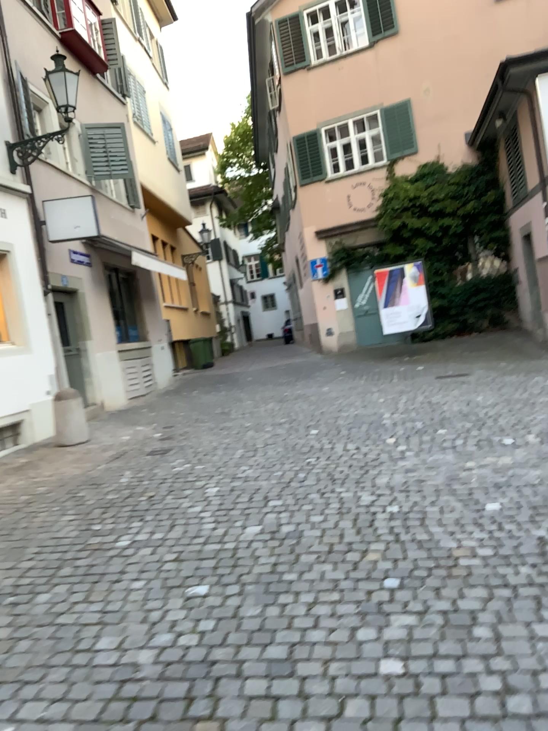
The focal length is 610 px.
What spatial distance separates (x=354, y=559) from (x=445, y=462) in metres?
1.83

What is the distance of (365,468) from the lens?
15.4ft

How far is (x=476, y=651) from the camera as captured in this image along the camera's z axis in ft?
7.39

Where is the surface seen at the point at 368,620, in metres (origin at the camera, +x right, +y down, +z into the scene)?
(0.40, 1.09, 2.54)

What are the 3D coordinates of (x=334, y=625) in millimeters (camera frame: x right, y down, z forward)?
(254, 1109, 2523)

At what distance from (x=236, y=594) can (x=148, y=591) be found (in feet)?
1.53

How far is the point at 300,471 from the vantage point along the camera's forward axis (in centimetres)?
479

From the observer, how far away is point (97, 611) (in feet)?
9.39

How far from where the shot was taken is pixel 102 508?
4371 mm

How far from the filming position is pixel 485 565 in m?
2.93

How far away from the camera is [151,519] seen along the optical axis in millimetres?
4043

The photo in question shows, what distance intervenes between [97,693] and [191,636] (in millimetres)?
439

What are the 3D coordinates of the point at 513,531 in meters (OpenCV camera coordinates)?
(1.31, 0.94, 3.31)

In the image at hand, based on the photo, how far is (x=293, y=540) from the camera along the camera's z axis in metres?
3.47

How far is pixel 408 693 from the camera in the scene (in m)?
2.06

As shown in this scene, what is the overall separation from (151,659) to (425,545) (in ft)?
5.03
